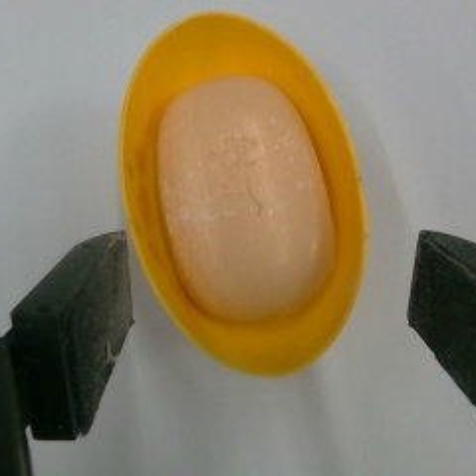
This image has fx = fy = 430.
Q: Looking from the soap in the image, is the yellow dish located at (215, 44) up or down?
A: up
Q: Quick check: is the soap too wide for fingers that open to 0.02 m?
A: yes
